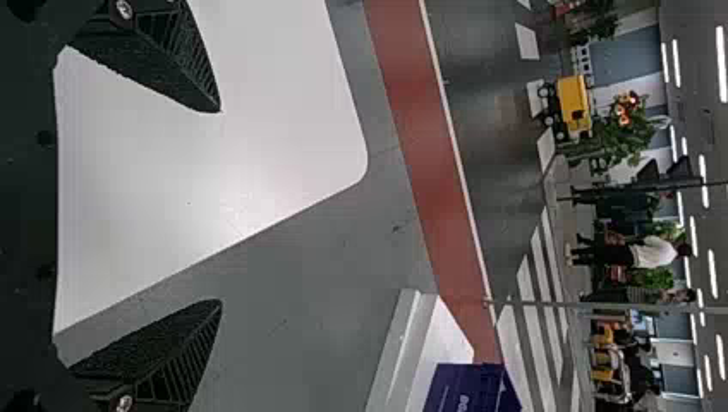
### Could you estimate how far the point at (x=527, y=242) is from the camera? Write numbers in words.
four hundred sixty-three centimetres

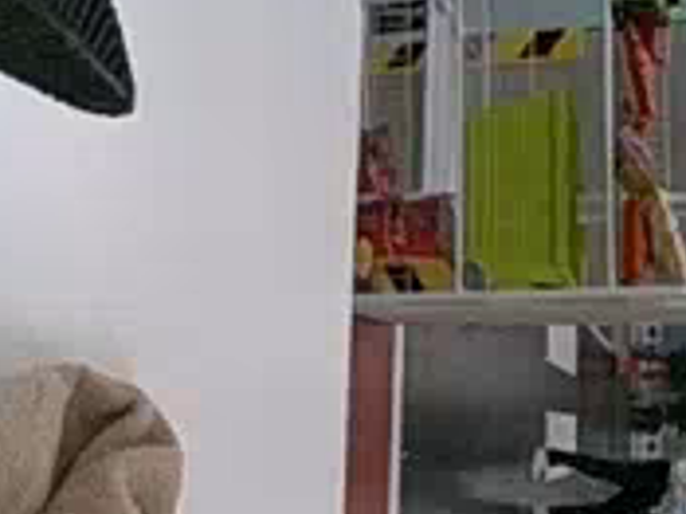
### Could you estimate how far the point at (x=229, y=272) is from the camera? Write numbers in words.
forty-seven centimetres

